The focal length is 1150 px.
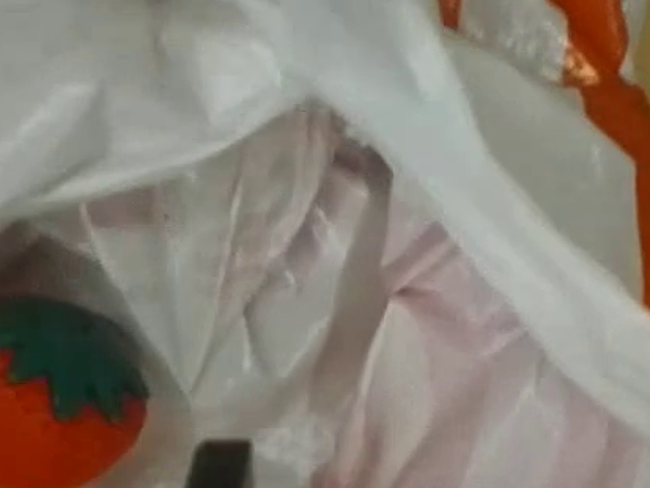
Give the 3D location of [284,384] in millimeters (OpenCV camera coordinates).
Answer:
(-10, 34, 279)

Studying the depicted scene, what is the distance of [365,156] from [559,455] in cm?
8.5

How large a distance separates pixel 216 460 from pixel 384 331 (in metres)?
0.136

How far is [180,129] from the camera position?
0.249 m

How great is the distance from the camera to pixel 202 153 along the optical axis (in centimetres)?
24.8

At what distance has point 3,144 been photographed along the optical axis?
248 mm

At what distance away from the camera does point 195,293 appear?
27.1 centimetres

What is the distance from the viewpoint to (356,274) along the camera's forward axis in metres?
0.277

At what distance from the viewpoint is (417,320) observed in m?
0.278

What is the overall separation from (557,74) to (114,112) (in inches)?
3.83

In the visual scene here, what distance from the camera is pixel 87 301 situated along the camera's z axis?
0.271m

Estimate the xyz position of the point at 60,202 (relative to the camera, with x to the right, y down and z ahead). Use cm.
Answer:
(-5.7, -0.9, 25.0)

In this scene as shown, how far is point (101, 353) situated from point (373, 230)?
2.75 inches

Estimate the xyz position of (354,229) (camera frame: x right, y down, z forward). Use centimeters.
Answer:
(0.7, -0.3, 27.5)

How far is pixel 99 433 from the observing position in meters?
0.254

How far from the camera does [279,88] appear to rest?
0.247 meters
